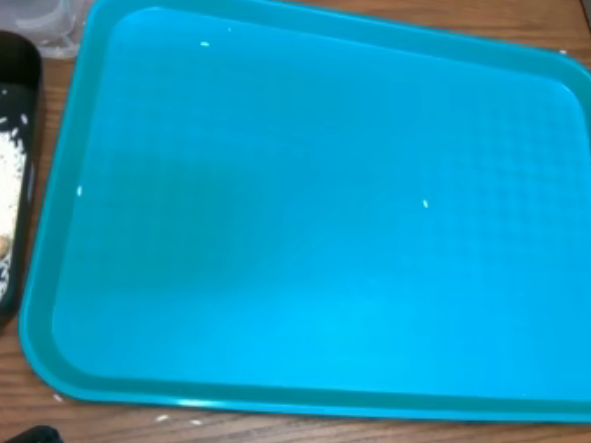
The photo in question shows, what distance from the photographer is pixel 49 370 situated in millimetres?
315

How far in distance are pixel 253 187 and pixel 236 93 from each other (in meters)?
0.075

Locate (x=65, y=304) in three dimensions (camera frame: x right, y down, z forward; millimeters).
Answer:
(-135, 49, 343)

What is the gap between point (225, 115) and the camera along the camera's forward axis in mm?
410

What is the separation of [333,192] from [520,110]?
0.182 meters

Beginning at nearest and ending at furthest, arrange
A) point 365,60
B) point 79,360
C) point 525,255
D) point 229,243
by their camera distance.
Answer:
point 79,360
point 229,243
point 525,255
point 365,60

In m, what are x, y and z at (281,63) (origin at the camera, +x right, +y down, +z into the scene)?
(-0.010, -0.118, 0.435)

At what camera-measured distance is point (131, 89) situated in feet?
1.332

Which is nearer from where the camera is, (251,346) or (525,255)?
(251,346)

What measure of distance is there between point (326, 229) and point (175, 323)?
11.7 cm

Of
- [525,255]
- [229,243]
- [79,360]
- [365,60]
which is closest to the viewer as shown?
[79,360]

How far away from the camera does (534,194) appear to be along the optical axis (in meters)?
0.427

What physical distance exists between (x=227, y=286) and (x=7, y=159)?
0.521 feet

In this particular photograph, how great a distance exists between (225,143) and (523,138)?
0.773 feet

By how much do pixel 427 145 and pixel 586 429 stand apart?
0.231 meters

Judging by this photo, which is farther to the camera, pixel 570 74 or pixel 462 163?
pixel 570 74

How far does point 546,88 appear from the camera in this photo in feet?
1.544

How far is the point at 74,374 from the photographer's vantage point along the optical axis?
0.325m

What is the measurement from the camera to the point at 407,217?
401 millimetres

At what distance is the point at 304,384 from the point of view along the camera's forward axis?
1.130 ft

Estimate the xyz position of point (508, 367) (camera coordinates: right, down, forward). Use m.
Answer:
(0.144, 0.099, 0.369)

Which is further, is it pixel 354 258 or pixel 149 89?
pixel 149 89

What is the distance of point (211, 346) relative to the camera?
0.345 meters
